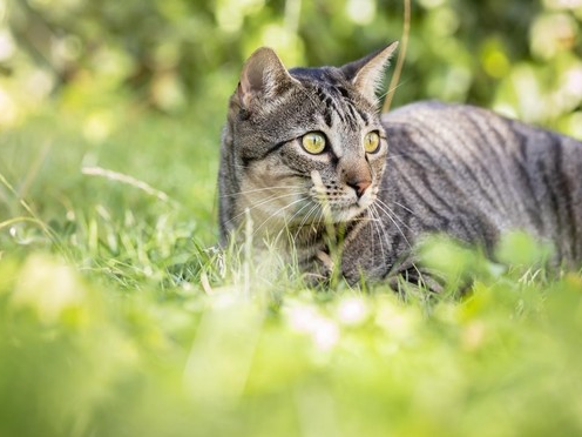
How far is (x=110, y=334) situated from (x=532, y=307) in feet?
3.19

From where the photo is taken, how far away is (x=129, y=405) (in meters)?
1.12

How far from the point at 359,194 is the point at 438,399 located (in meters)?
1.26

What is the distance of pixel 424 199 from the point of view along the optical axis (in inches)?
109

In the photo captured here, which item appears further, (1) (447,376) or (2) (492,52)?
(2) (492,52)

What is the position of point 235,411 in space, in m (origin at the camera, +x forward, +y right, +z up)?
(1.14, -0.08, -0.26)

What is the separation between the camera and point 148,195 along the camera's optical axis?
3.31 m

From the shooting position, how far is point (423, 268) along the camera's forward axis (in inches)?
93.0

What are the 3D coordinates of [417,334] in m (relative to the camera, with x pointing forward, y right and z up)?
(1.57, 0.23, -0.21)

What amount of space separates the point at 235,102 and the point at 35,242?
0.71 metres

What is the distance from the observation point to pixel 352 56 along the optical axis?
506cm

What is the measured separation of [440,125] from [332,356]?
1.88 meters

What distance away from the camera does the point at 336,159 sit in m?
2.37

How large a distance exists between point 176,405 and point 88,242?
151 cm

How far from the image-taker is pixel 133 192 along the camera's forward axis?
3.40 m

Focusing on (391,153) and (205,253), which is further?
(391,153)

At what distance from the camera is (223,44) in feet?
17.6

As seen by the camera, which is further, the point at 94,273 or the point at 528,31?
the point at 528,31

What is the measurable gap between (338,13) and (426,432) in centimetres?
406

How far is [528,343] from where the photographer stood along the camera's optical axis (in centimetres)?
140

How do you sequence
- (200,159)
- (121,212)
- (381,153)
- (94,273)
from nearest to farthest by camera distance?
(94,273) < (381,153) < (121,212) < (200,159)

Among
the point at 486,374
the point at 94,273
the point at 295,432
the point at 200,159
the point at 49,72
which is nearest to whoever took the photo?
the point at 295,432

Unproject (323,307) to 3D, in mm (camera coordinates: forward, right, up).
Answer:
(1765, 67, -184)
